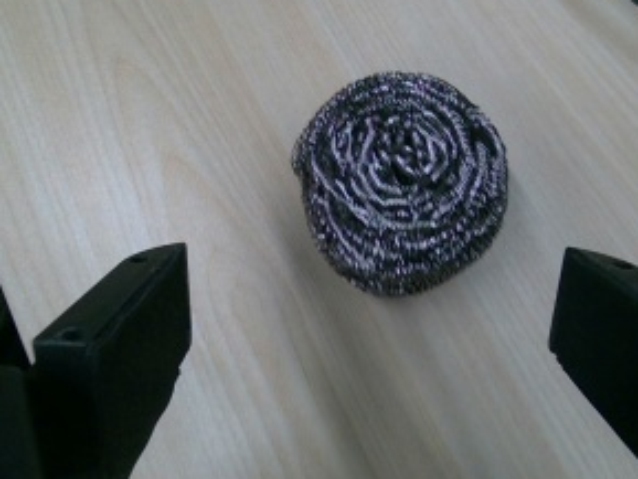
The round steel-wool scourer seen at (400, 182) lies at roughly 4.8 in from the camera.
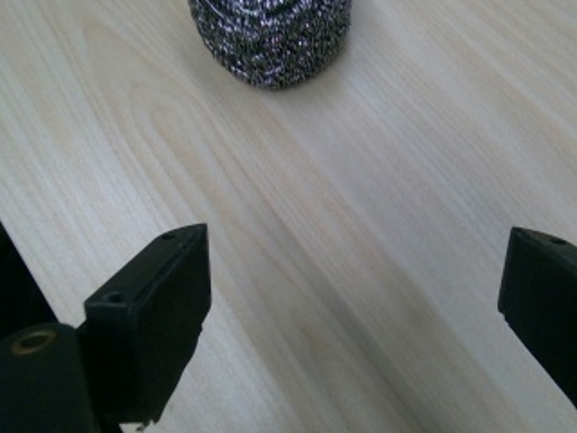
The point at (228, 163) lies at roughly 5.9 in from the camera.
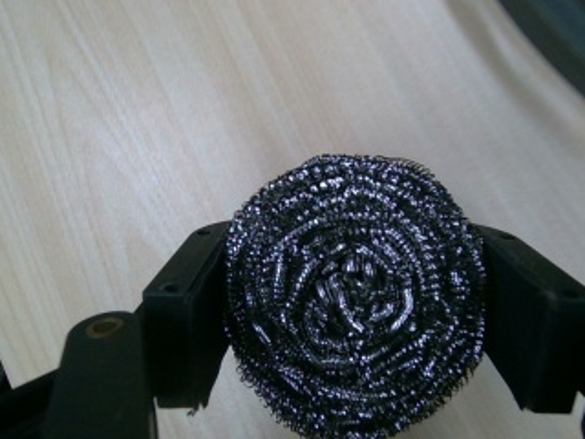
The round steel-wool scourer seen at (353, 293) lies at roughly 2.9 in from the camera.
